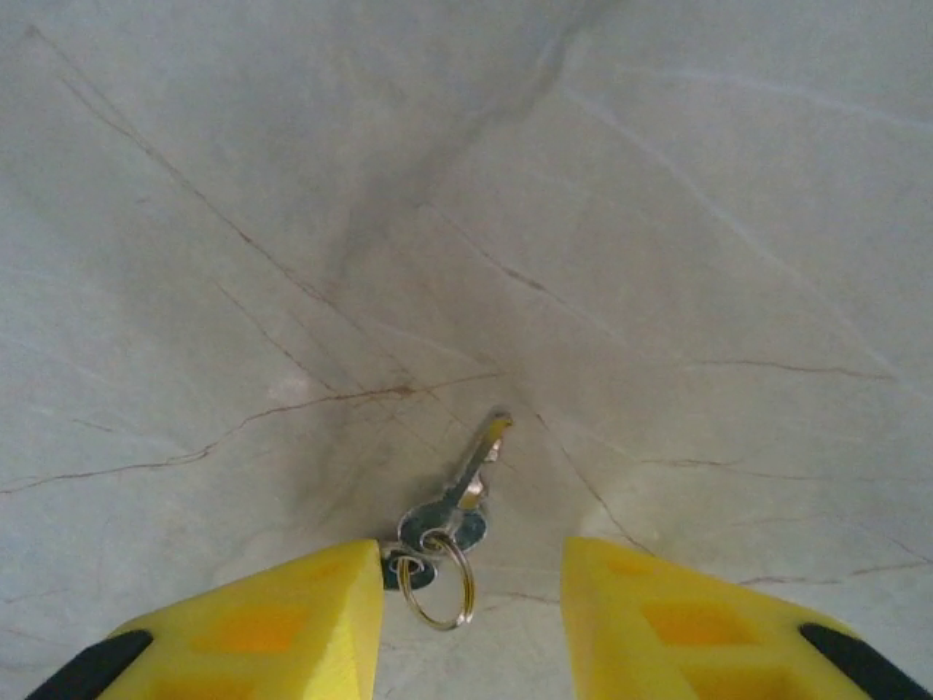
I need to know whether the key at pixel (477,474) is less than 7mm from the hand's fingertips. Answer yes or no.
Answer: No
